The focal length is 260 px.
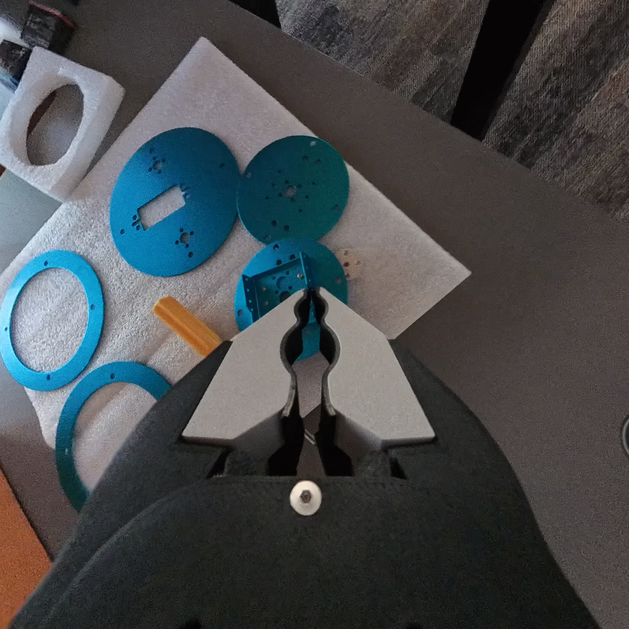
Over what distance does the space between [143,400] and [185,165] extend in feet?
0.59

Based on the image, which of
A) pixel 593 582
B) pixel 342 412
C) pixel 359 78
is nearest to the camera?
pixel 342 412

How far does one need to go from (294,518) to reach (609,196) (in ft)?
3.75

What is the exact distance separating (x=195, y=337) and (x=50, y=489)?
18.7 centimetres

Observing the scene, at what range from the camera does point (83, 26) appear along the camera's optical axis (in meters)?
0.26

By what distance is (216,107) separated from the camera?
206 millimetres

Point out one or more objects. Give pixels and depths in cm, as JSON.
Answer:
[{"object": "blue U-shaped bracket", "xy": [272, 284], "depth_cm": 16.8}, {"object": "small white disc", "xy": [350, 263], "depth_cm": 16.6}, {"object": "orange handle", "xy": [185, 326], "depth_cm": 17.2}, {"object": "blue drilled disc", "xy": [328, 263], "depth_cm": 16.3}, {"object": "white foam sheet", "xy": [203, 85], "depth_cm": 21.0}]

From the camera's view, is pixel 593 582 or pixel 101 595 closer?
pixel 101 595

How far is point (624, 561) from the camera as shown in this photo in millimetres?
126

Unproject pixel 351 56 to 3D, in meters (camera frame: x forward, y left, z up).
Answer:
(0.951, -0.134, 0.930)

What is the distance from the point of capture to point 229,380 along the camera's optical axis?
80mm

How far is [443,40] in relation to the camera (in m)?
0.88

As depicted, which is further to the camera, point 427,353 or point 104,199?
point 104,199

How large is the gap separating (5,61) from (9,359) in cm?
29.7

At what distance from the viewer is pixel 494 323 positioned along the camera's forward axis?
0.15 meters

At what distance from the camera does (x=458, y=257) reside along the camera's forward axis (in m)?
0.16

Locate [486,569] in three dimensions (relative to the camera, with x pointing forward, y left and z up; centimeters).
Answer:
(4.2, -2.7, -4.0)

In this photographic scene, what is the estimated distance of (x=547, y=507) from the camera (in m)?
0.14
